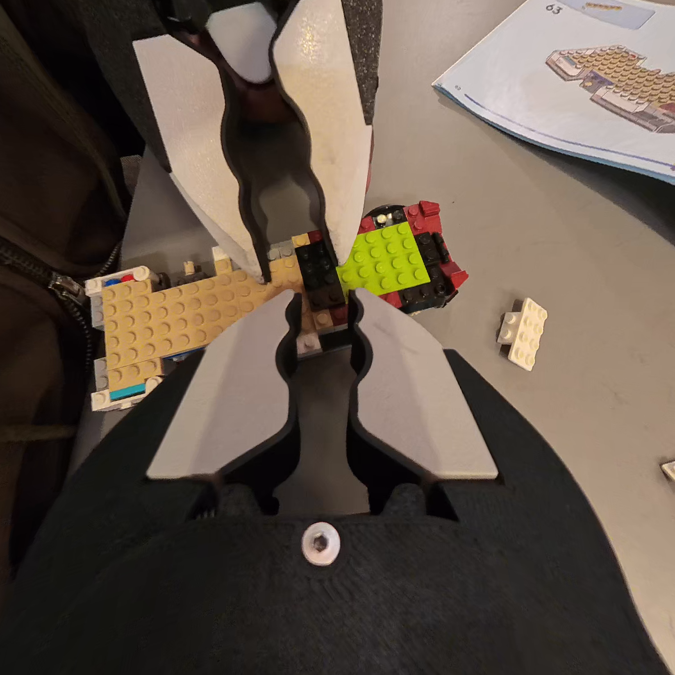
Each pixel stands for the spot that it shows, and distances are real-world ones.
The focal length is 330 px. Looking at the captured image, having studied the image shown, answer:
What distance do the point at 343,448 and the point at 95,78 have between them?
0.270 m

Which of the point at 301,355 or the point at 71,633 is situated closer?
the point at 71,633

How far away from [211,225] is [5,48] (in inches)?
4.16

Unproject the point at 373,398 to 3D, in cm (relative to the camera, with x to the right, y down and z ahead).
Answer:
(0.8, 1.4, 8.1)

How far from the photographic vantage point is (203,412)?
0.250ft

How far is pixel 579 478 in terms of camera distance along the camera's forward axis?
0.155 meters

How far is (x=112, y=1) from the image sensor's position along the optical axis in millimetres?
95

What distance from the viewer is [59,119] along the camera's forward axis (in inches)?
5.65

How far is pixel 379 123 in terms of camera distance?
0.194 m

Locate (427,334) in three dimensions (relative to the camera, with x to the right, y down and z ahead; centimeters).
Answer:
(2.7, -0.2, 10.1)

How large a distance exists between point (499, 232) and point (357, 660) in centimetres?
18.7

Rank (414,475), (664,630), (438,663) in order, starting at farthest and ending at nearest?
(664,630)
(414,475)
(438,663)

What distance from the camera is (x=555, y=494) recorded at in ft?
0.208

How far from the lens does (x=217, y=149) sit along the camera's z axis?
0.376 feet

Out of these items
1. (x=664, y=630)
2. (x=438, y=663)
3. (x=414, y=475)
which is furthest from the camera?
(x=664, y=630)

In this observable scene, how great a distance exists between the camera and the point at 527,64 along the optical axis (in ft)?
0.634

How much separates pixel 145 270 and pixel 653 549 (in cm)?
25.7

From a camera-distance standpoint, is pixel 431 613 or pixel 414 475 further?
pixel 414 475

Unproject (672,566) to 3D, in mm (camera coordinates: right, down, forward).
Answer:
(137, 93, 148)

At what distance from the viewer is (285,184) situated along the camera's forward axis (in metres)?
0.189

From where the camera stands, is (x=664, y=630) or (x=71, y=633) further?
(x=664, y=630)

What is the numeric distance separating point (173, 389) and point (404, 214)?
0.425 ft
